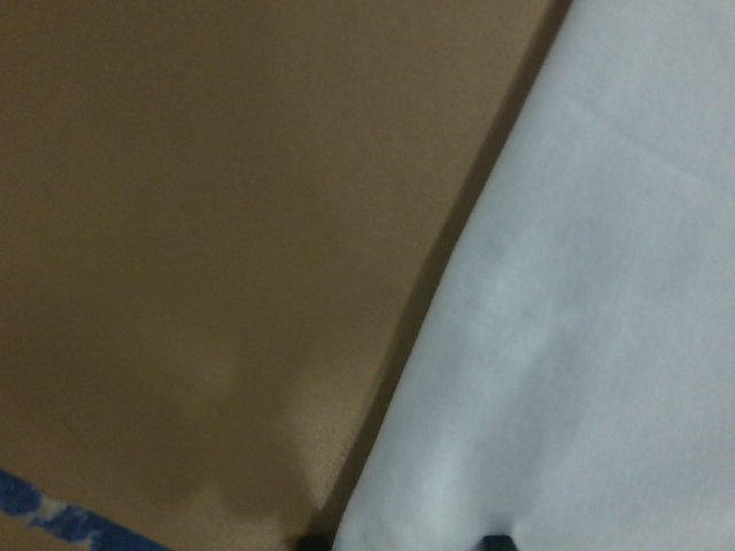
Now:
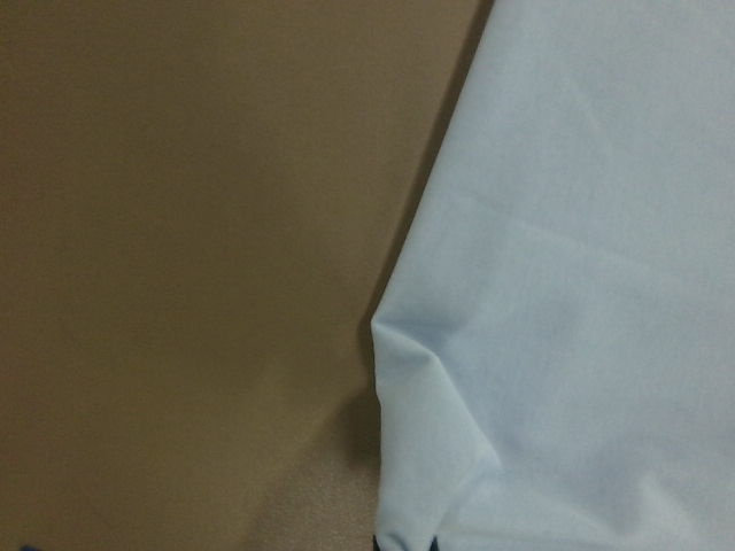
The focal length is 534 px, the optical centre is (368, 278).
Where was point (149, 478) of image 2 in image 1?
[138, 393]
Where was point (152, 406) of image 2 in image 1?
[149, 305]
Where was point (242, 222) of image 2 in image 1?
[284, 86]
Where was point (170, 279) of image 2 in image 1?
[187, 148]
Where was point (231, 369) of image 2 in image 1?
[251, 270]
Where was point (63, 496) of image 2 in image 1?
[29, 404]
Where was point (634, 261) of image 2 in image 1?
out of view
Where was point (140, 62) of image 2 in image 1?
out of view
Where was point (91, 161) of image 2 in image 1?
out of view
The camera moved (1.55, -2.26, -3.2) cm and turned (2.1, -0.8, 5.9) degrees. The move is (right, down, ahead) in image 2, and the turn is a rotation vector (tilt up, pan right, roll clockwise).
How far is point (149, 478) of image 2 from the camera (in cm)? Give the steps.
Match in image 1: (138, 393)
Lens distortion: small
Corrected for the turn = (138, 393) rotated by (-2.1, 0.8, -5.9) degrees = (159, 436)
Parallax in y = 436 - 478 = -42 px
Pixels from centre = 436 - 278 = 158 px
Depth = (focal length * move down - pixels from centre * move ahead) / parallax = (534 * (-2.26) - 158 * (-3.2)) / (-42) = (-1206.84 - (-505.6)) / (-42) = -701.24 / (-42) = 16.7 cm
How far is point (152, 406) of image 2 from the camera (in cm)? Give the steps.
Match in image 1: (149, 305)
Lens distortion: small
Corrected for the turn = (149, 305) rotated by (-2.1, 0.8, -5.9) degrees = (162, 346)
Parallax in y = 346 - 406 = -60 px
Pixels from centre = 346 - 278 = 68 px
Depth = (focal length * move down - pixels from centre * move ahead) / parallax = (534 * (-2.26) - 68 * (-3.2)) / (-60) = (-1206.84 - (-217.6)) / (-60) = -989.24 / (-60) = 16.5 cm
